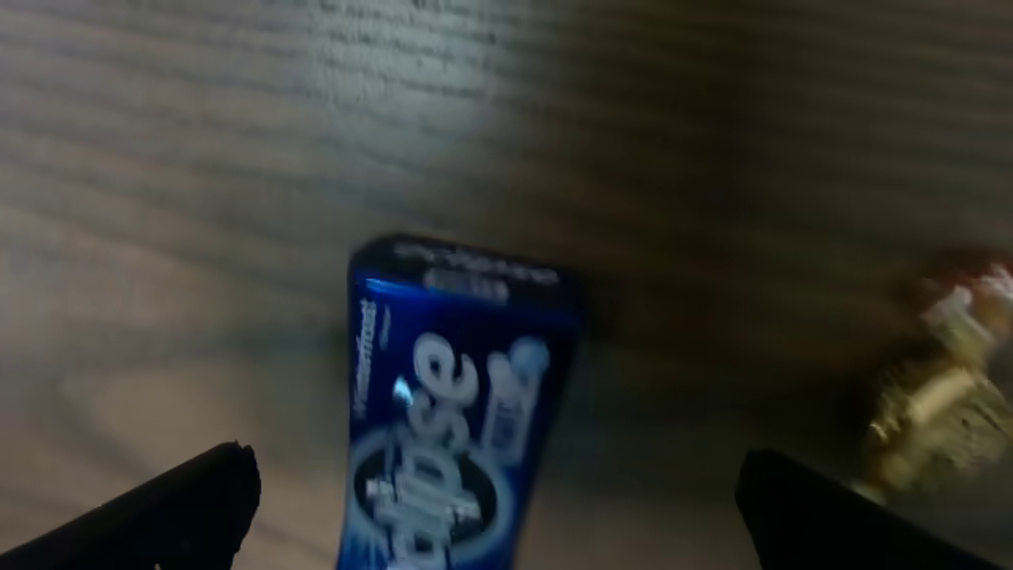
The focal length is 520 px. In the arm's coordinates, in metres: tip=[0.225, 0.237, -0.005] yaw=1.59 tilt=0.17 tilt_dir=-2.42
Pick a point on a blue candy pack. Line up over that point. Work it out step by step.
Blue candy pack: pixel (459, 414)
Spot straight below the gripper: (505, 449)
Offset right in the image ≈ -0.007 m
Offset up in the image ≈ 0.013 m
Image right, in the arm's axes = (cos(yaw), sin(yaw)) = (cos(1.59), sin(1.59)) = (-0.019, 1.000)
Image up, in the arm's axes = (-sin(yaw), cos(yaw)) = (-1.000, -0.019)
Move = offset right · image right + offset up · image up = -0.007 · (-0.019, 1.000) + 0.013 · (-1.000, -0.019) = (-0.013, -0.007) m
New position = tip + move = (0.225, 0.237) + (-0.013, -0.007) = (0.212, 0.230) m
Distance to move = √((-0.013)² + (-0.007)²) = 0.015 m
Lined up before moving (within 0.02 m)? 0.015 < 0.02, so yes
